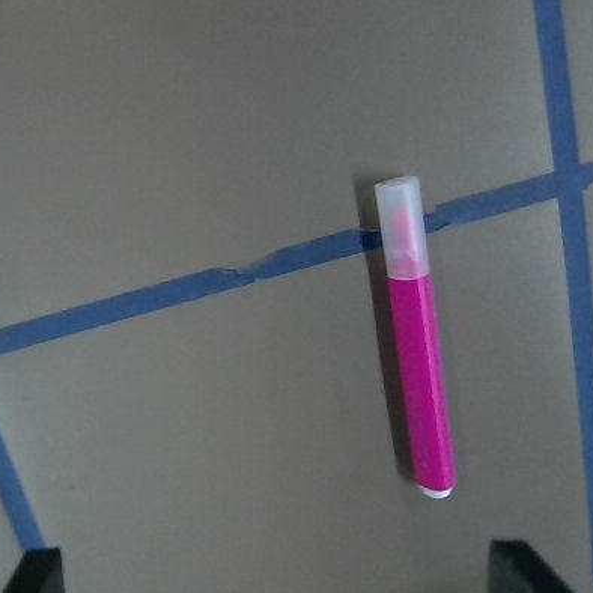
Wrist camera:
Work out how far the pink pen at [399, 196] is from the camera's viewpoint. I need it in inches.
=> Somewhere near 9.8 inches.
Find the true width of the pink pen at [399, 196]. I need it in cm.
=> That'd be about 1.5 centimeters.
